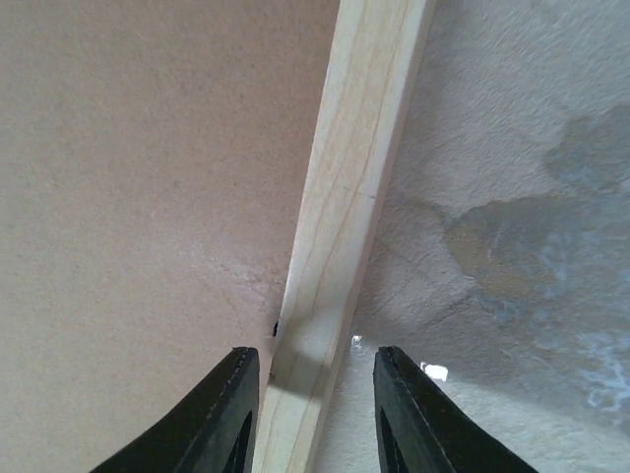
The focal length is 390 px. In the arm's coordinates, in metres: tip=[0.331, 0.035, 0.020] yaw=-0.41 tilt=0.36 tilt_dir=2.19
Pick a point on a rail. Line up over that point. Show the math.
Rail: pixel (359, 148)
Spot straight below the gripper: (317, 368)
Gap right in the picture ≈ 0.010 m
Gap up in the picture ≈ 0.053 m
Picture right, in the arm's axes = (cos(yaw), sin(yaw)) = (cos(-0.41), sin(-0.41)) = (0.917, -0.399)
Picture up, in the arm's axes = (-sin(yaw), cos(yaw)) = (0.399, 0.917)
Move = gap right * picture right + gap up * picture up = 0.010 * (0.917, -0.399) + 0.053 * (0.399, 0.917) = (0.030, 0.045) m
New position = tip + move = (0.331, 0.035) + (0.030, 0.045) = (0.361, 0.080) m
Length of the move = sqrt(0.030^2 + 0.045^2) = 0.054 m
Lined up already (within 0.02 m)? 0.054 >= 0.02, so no
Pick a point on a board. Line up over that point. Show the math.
Board: pixel (148, 177)
Spot straight below the gripper: (317, 368)
Gap right in the picture ≈ -0.055 m
Gap up in the picture ≈ 0.044 m
Picture right, in the arm's axes = (cos(yaw), sin(yaw)) = (cos(-0.41), sin(-0.41)) = (0.917, -0.399)
Picture up, in the arm's axes = (-sin(yaw), cos(yaw)) = (0.399, 0.917)
Move = gap right * picture right + gap up * picture up = -0.055 * (0.917, -0.399) + 0.044 * (0.399, 0.917) = (-0.033, 0.062) m
New position = tip + move = (0.331, 0.035) + (-0.033, 0.062) = (0.298, 0.097) m
Length of the move = sqrt((-0.033)^2 + 0.062^2) = 0.070 m
Lined up already (within 0.02 m)? 0.070 >= 0.02, so no
